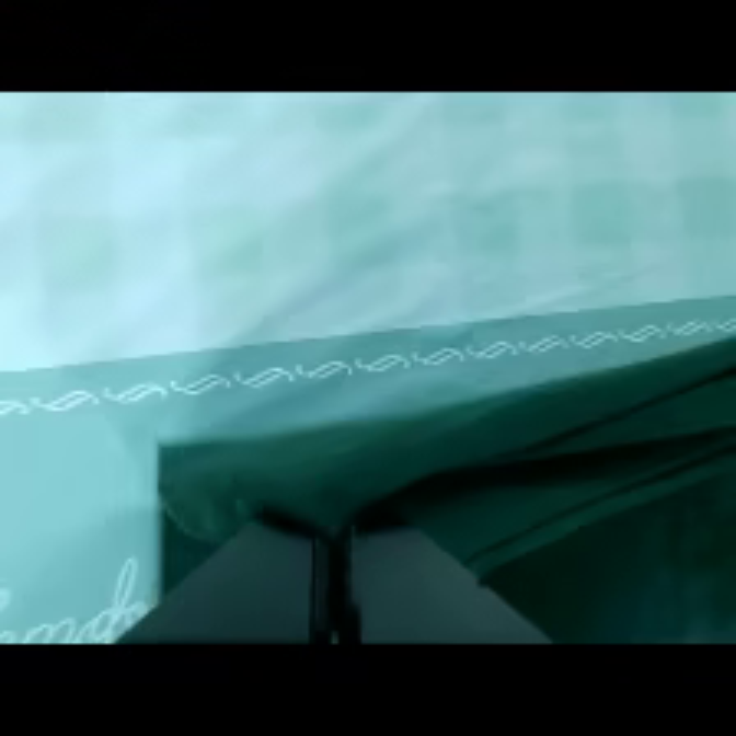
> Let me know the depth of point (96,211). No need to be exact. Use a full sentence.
From the viewpoint of this photo, point (96,211) is 41 centimeters away.
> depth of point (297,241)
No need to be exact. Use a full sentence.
By my estimate, point (297,241) is 44 centimeters from the camera.
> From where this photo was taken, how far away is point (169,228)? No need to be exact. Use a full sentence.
The scene depth at point (169,228) is 42 centimeters.
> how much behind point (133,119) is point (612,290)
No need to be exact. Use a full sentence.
The front-to-back separation from point (133,119) back to point (612,290) is 7 centimeters.
